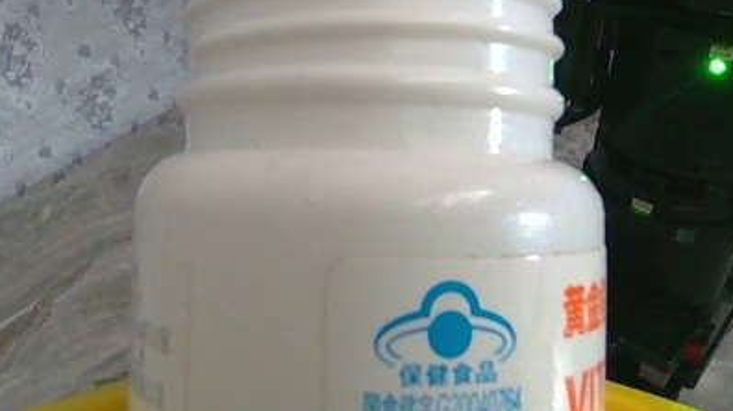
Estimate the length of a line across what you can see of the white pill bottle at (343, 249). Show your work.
Real span ≈ 4.0 cm
Edges: (136, 249), (604, 249)
Span in pixels = 604 - 136 = 468 px
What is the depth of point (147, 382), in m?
0.06
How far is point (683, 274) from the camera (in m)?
0.24
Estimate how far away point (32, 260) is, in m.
0.48
